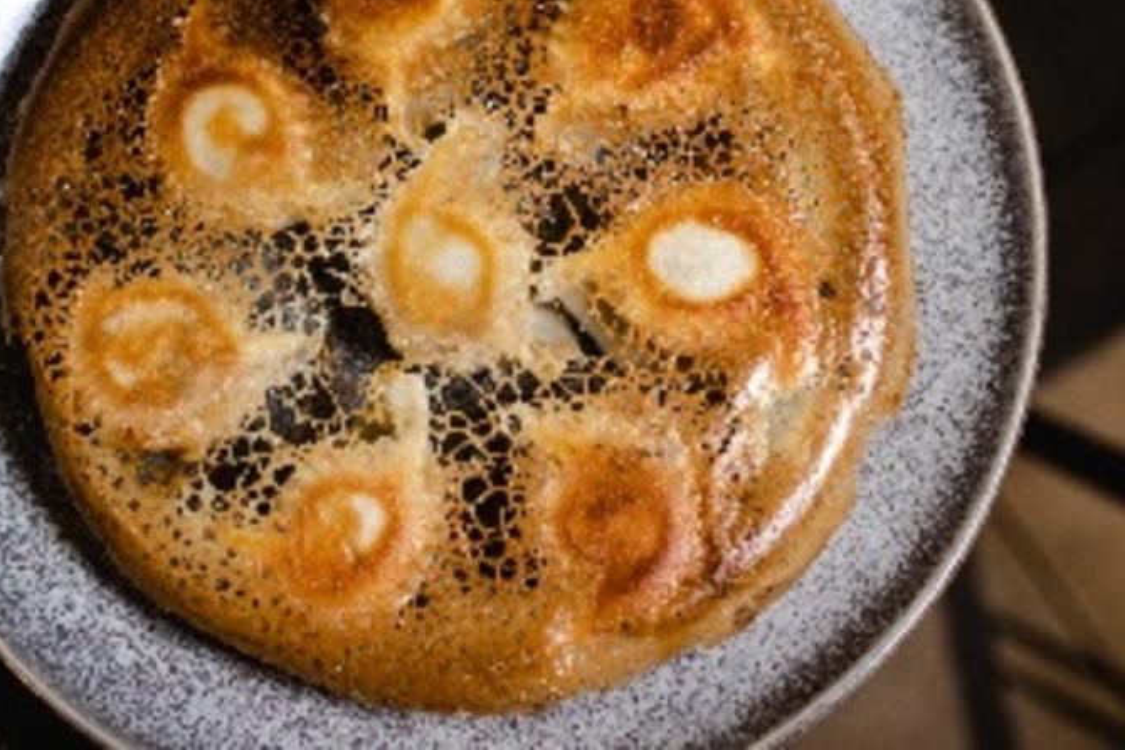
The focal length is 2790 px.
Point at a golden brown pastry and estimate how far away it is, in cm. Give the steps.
Pixel: (461, 261)
Edge pixels: (37, 86), (871, 422)
Apparent size = sqrt((871 - 37)^2 + (422 - 86)^2) = 899 px
Actual size ≈ 20.0 cm
Depth = focal length * actual size / apparent size = 2790 * 20.0 / 899 = 62.1 cm
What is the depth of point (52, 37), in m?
0.66
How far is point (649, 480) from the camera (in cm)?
60.5
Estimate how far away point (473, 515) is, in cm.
60.8
